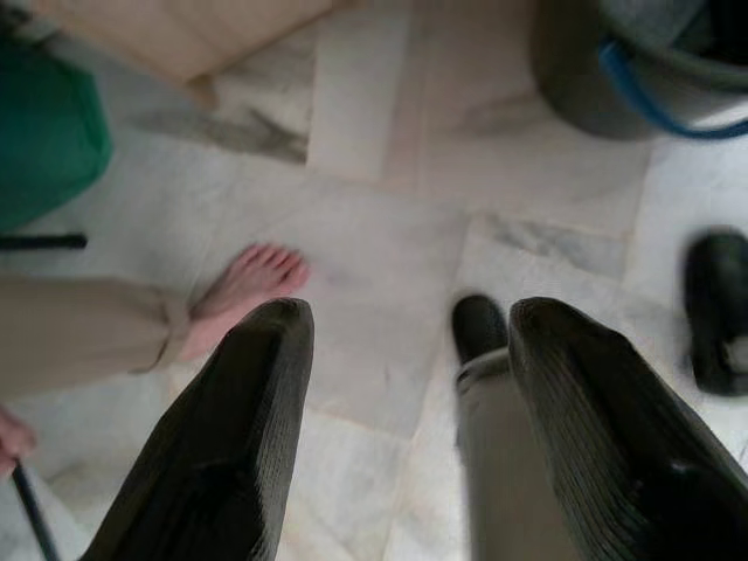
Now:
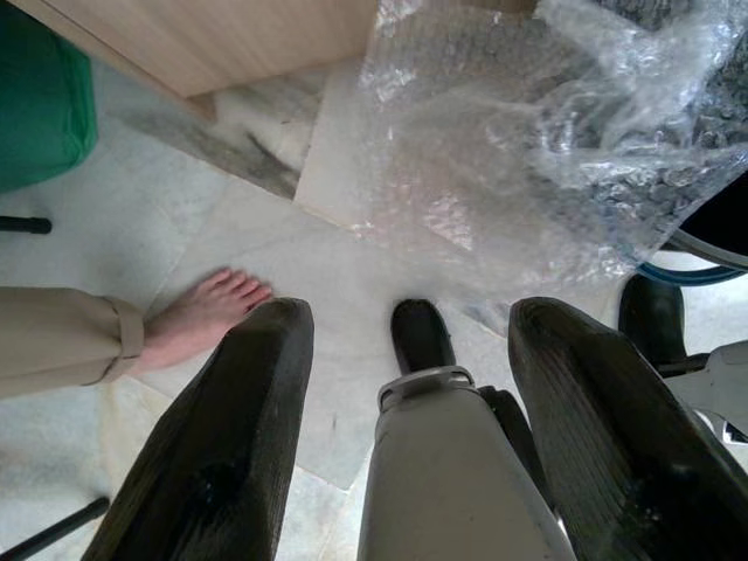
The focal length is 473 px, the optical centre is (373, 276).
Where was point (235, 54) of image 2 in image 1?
[223, 19]
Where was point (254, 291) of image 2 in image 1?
[285, 260]
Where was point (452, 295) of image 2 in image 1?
[481, 224]
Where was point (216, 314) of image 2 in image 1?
[254, 289]
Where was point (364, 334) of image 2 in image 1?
[400, 282]
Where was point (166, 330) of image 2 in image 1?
[209, 311]
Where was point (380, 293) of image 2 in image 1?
[409, 237]
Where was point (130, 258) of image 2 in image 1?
[163, 255]
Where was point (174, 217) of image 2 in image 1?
[197, 207]
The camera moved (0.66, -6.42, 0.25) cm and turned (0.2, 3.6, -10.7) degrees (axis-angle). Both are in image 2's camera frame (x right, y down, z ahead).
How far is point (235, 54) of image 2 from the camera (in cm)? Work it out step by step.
In image 1: (223, 19)
Lens distortion: small
With the camera's turn undone = (223, 19) rotated by (-0.2, -3.6, 10.7) degrees = (242, -10)
Parallax in y = -10 - 54 = -64 px
Pixels from centre = -10 - 276 = -286 px
Depth = (focal length × move down - pixels from centre × move ahead) / parallax = (473 × (-6.42) - (-286) × 0.25) / (-64) = (-3036.66 - (-71.5)) / (-64) = -2965.16 / (-64) = 46.3 cm
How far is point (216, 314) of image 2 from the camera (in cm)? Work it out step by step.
In image 1: (254, 289)
Lens distortion: small
With the camera's turn undone = (254, 289) rotated by (-0.2, -3.6, 10.7) degrees = (222, 265)
Parallax in y = 265 - 314 = -49 px
Pixels from centre = 265 - 276 = -11 px
Depth = (focal length × move down - pixels from centre × move ahead) / parallax = (473 × (-6.42) - (-11) × 0.25) / (-49) = (-3036.66 - (-2.75)) / (-49) = -3033.91 / (-49) = 61.9 cm
